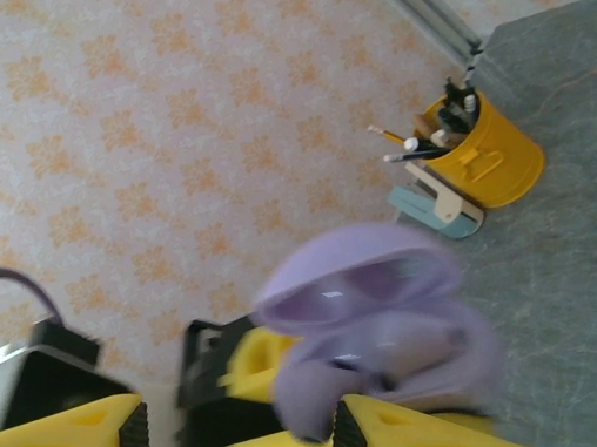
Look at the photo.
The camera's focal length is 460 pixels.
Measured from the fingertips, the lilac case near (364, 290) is 3.8 centimetres away.
